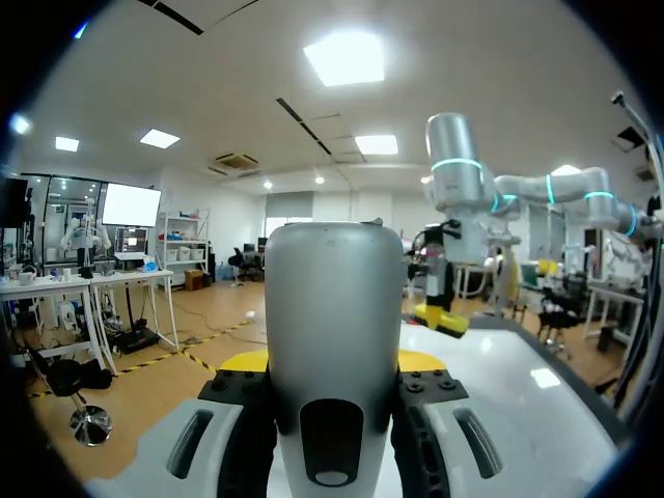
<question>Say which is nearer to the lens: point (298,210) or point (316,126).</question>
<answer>Point (316,126)</answer>
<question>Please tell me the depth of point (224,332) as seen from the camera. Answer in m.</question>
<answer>2.13 metres</answer>
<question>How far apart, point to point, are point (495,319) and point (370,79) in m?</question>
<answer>2.07 metres</answer>
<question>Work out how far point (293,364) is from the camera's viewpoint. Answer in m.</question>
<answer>0.07 metres</answer>
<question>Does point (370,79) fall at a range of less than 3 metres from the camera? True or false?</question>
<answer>True</answer>
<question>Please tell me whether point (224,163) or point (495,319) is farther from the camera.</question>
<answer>Point (224,163)</answer>
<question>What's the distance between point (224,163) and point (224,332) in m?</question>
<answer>3.31 metres</answer>
